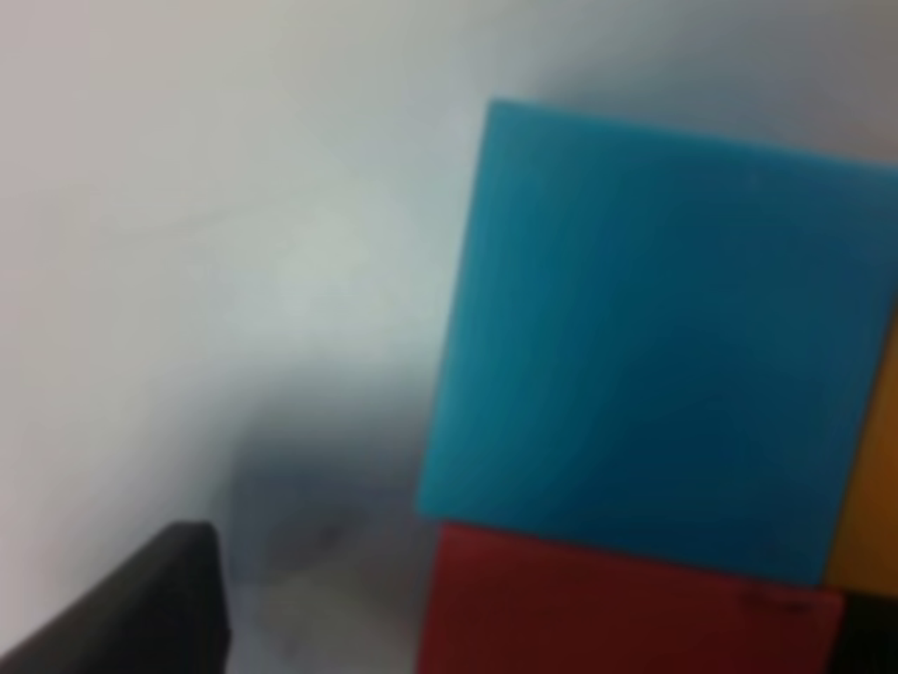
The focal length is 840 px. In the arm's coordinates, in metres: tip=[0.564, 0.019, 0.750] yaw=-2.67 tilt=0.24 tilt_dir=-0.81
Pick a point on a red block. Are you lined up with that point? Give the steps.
Red block: at (522, 604)
Where the gripper would land: (478, 559)
Error right in the picture ≈ 0.005 m
Error up in the picture ≈ 0.008 m (measured in the arm's xy plane; from this camera angle, the point appears below the landing spot)
Picture right, in the arm's axes = (cos(yaw), sin(yaw)) = (cos(-2.67), sin(-2.67)) = (-0.891, -0.454)
Picture up, in the arm's axes = (-sin(yaw), cos(yaw)) = (0.454, -0.891)
Move = error right × picture right + error up × picture up = 0.005 × (-0.891, -0.454) + 0.008 × (0.454, -0.891) = (-0.001, -0.009) m
Target = tip + move = (0.564, 0.019) + (-0.001, -0.009) = (0.563, 0.010) m
Distance to move = √((-0.001)² + (-0.009)²) = 0.009 m
Lined up (within 0.02 m)? 0.009 < 0.02, so yes
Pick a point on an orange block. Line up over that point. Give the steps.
Orange block: at (865, 551)
Where the gripper would land: (478, 559)
Error right in the picture ≈ 0.040 m
Error up in the picture ≈ 0.014 m
Picture right, in the arm's axes = (cos(yaw), sin(yaw)) = (cos(-2.67), sin(-2.67)) = (-0.891, -0.454)
Picture up, in the arm's axes = (-sin(yaw), cos(yaw)) = (0.454, -0.891)
Move = error right × picture right + error up × picture up = 0.040 × (-0.891, -0.454) + 0.014 × (0.454, -0.891) = (-0.029, -0.031) m
Target = tip + move = (0.564, 0.019) + (-0.029, -0.031) = (0.535, -0.012) m
Distance to move = √((-0.029)² + (-0.031)²) = 0.042 m
Lined up before moving (within 0.02 m)? 0.042 ≥ 0.02, so no
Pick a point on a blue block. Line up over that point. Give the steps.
Blue block: at (671, 312)
Where the gripper would land: (478, 559)
Error right in the picture ≈ 0.020 m
Error up in the picture ≈ 0.039 m
Picture right, in the arm's axes = (cos(yaw), sin(yaw)) = (cos(-2.67), sin(-2.67)) = (-0.891, -0.454)
Picture up, in the arm's axes = (-sin(yaw), cos(yaw)) = (0.454, -0.891)
Move = error right × picture right + error up × picture up = 0.020 × (-0.891, -0.454) + 0.039 × (0.454, -0.891) = (0.000, -0.044) m
Target = tip + move = (0.564, 0.019) + (0.000, -0.044) = (0.564, -0.025) m
Distance to move = √(0.000² + (-0.044)²) = 0.044 m
Lined up before moving (within 0.02 m)? 0.044 ≥ 0.02, so no
